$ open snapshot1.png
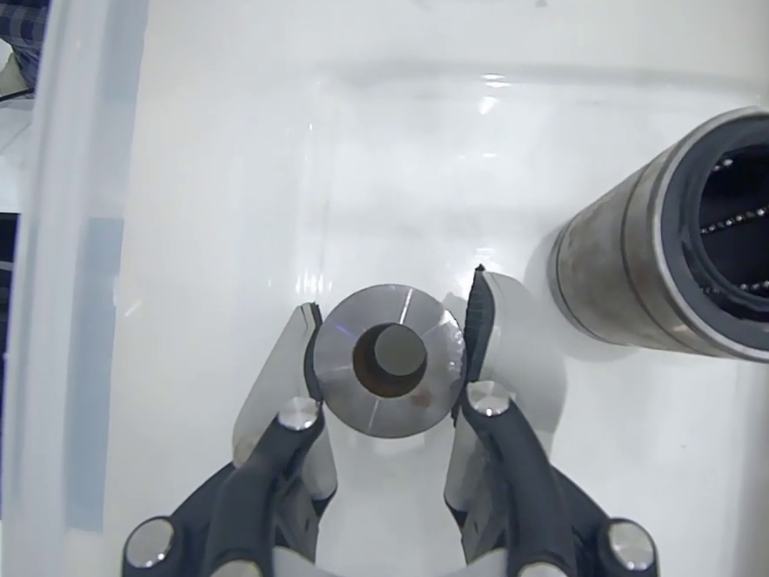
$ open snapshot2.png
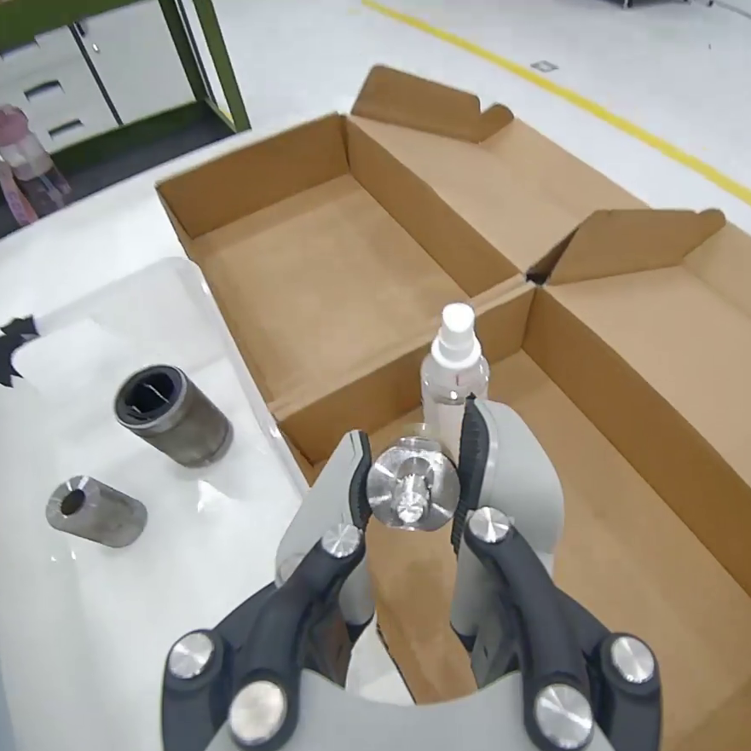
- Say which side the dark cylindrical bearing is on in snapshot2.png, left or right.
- left
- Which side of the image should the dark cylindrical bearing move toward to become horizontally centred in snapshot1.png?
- left
